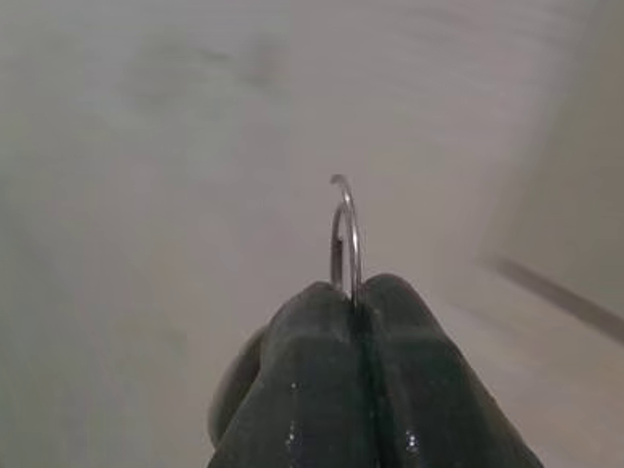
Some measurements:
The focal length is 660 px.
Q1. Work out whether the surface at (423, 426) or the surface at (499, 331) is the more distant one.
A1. The surface at (499, 331)

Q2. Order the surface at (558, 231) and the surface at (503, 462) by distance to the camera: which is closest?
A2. The surface at (503, 462)

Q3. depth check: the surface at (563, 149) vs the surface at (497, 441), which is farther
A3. The surface at (563, 149)

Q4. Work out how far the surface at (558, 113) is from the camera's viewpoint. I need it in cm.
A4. About 19.1cm

